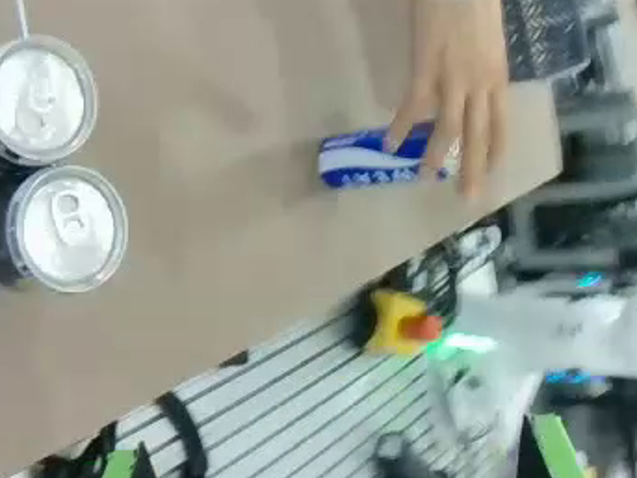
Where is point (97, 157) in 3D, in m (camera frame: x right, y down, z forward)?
(-0.154, -0.057, 0.452)

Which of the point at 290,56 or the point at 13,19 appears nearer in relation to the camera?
the point at 13,19

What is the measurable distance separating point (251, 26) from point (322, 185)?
0.529 ft

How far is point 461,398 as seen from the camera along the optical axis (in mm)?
1020

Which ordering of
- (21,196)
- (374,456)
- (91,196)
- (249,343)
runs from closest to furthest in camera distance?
(21,196)
(91,196)
(249,343)
(374,456)

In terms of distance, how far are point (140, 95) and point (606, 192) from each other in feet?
7.70

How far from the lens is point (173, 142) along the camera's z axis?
0.50 m

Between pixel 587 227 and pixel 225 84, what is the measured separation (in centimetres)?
251.7

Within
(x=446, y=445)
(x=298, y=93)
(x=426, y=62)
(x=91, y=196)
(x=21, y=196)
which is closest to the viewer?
(x=21, y=196)

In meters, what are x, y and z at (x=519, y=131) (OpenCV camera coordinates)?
(0.299, -0.160, 0.969)

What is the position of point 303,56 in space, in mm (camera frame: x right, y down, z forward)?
(-14, -169, 613)

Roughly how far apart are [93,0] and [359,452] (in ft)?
2.18

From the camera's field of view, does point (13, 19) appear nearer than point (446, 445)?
Yes

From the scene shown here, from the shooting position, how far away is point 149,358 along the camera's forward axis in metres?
0.48

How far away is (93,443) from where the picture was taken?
562 millimetres

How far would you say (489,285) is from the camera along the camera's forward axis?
1.12m

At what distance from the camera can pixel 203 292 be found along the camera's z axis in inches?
20.51

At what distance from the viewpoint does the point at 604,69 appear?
2945mm

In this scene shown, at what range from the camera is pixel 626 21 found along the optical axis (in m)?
2.26

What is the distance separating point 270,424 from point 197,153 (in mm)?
367

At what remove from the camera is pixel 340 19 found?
0.66 metres

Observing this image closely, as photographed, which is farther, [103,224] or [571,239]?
[571,239]

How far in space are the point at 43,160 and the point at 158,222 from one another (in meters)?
0.23
